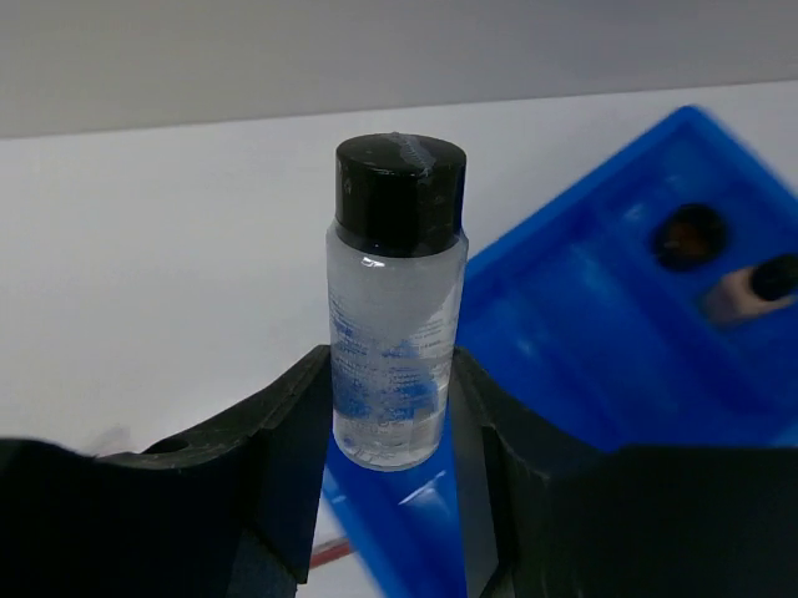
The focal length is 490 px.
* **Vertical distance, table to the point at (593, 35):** 6.6 centimeters
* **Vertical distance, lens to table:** 38.4 centimeters
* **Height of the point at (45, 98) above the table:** 4.4 centimeters
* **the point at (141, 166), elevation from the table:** 0.0 centimeters
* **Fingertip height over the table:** 23.7 centimeters
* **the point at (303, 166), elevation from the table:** 0.0 centimeters
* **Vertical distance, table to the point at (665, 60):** 3.4 centimeters
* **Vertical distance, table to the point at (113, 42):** 9.7 centimeters
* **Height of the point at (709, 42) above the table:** 5.1 centimeters
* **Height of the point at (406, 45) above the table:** 7.0 centimeters
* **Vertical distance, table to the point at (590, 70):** 2.7 centimeters
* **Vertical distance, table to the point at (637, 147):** 7.7 centimeters
